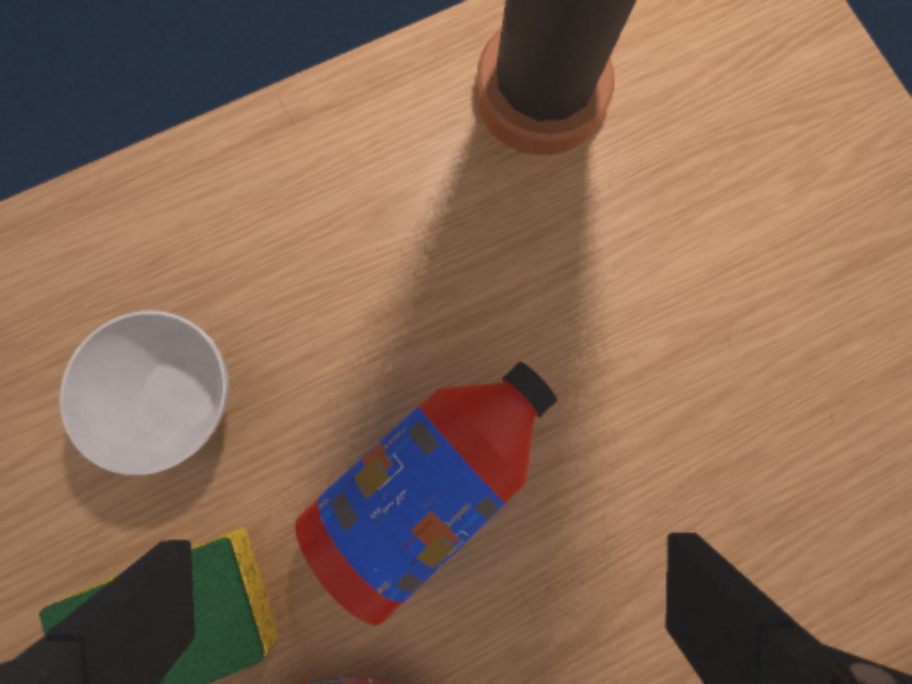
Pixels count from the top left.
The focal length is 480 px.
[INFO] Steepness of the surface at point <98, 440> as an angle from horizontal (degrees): 68
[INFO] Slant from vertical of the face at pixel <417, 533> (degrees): 73
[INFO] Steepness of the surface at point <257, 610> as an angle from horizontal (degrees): 89
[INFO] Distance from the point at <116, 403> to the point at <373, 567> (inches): 7.1
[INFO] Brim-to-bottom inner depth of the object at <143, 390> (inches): 1.4
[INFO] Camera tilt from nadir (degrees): 8
